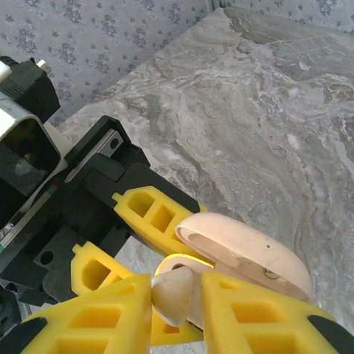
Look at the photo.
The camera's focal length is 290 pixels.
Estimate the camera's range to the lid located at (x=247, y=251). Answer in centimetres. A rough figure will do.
It's roughly 10 cm from the lens.
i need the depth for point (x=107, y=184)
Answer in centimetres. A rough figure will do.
Depth: 14 cm.
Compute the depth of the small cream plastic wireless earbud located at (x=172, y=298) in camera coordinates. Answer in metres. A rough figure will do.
The small cream plastic wireless earbud located at (x=172, y=298) sits about 0.09 m away.
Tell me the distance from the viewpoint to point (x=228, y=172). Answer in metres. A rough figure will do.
That's 0.44 m.
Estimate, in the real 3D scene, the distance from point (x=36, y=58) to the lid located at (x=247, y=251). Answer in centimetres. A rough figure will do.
approx 67 cm
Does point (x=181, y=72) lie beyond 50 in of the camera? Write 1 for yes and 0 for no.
0
